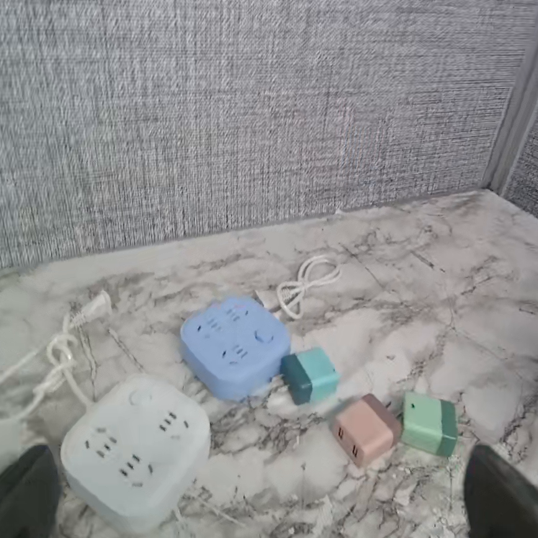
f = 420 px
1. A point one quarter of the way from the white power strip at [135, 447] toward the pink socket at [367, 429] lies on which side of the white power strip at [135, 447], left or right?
right
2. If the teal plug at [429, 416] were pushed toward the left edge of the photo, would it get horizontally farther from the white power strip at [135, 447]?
no
